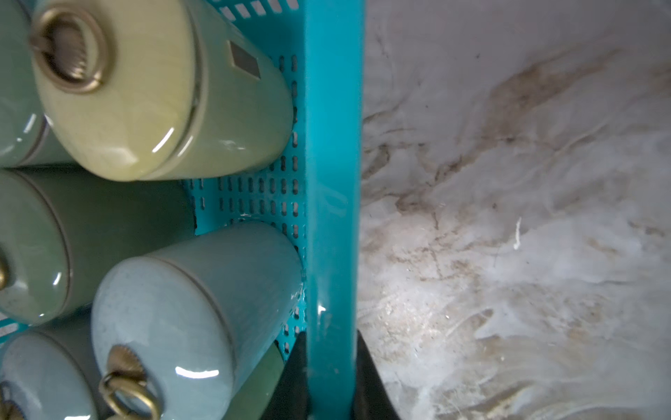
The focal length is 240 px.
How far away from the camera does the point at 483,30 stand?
0.417 ft

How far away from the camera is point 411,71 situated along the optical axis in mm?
139

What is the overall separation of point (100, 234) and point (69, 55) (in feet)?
0.279

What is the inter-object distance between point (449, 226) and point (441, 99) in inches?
2.79

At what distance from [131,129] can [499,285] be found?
7.64 inches

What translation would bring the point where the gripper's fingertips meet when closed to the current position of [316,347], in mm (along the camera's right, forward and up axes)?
(-4, -40, 20)

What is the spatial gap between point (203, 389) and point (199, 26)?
0.117m

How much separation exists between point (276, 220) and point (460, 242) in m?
0.119

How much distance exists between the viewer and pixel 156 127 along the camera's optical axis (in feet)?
0.251

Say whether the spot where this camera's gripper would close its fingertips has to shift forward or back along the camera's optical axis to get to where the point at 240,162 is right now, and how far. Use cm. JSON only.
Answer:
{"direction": "forward", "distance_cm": 2.5}

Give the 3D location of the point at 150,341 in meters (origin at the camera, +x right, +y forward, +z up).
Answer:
(-0.064, 0.083, -0.044)

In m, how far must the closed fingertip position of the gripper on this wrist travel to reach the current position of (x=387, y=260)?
0.077

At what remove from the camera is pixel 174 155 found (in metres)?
0.085

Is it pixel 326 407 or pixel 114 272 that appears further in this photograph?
pixel 114 272

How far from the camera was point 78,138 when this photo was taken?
8.0cm

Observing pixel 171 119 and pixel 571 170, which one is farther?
pixel 571 170

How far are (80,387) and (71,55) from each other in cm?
14.5

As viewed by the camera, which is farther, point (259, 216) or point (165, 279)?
point (259, 216)

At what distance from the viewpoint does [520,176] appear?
5.24 inches

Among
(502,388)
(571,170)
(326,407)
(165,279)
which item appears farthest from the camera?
(502,388)

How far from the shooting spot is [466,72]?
132mm

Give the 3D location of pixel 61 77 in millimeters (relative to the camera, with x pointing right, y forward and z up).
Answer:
(-81, 71, 37)

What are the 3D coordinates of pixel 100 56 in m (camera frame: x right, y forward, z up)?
(-0.068, 0.069, 0.042)

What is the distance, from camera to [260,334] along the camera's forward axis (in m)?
0.107

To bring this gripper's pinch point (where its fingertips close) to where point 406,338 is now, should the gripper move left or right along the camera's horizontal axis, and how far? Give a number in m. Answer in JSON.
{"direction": "right", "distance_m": 0.053}

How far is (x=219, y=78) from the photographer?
3.31 inches

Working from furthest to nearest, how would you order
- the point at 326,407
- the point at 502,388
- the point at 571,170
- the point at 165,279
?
1. the point at 502,388
2. the point at 571,170
3. the point at 165,279
4. the point at 326,407
